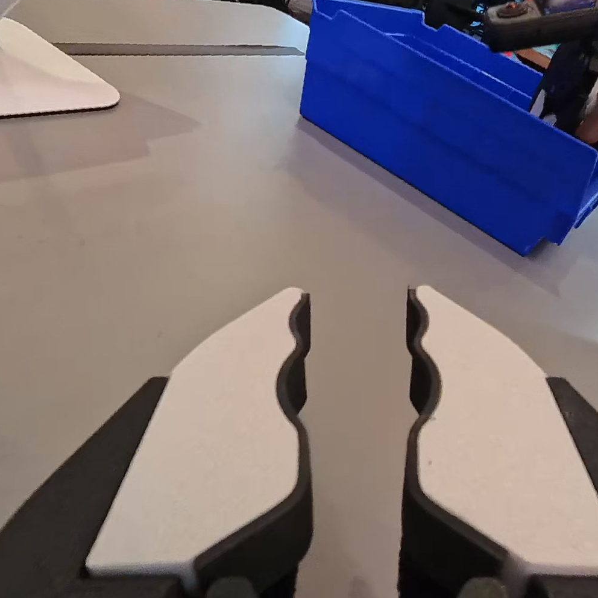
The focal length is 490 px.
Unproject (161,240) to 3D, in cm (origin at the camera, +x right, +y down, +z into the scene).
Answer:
(-7.5, -3.2, 29.4)

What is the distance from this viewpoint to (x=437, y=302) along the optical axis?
113mm

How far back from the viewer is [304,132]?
47.5 centimetres

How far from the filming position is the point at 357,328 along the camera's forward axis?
0.277m

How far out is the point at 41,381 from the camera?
0.205m

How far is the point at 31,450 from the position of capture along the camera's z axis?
183mm

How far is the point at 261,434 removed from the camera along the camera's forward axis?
0.265 feet

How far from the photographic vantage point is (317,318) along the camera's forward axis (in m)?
0.274

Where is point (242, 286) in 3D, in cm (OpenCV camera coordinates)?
(-2.9, -0.5, 28.0)

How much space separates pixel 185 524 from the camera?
0.068m

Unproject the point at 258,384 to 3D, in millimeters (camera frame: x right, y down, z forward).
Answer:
(-7, 17, 92)

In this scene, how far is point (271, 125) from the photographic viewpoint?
467 millimetres

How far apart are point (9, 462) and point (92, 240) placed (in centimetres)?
13.2
